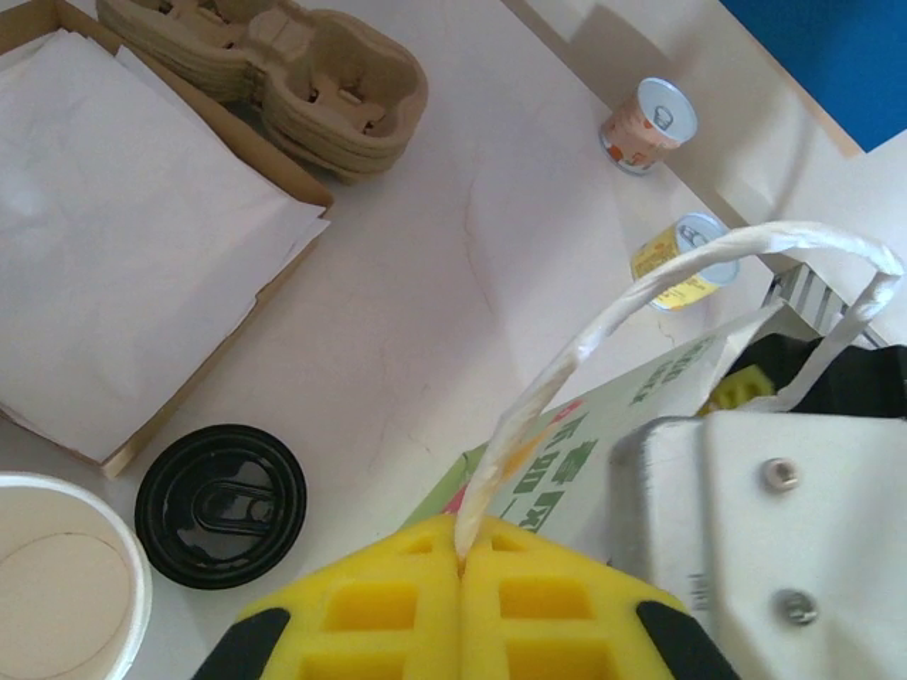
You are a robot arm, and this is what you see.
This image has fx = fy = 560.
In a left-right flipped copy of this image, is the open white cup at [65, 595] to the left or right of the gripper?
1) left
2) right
2
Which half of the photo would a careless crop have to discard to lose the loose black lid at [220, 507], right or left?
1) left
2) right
1
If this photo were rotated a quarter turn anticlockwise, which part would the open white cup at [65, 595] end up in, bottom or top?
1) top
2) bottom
2
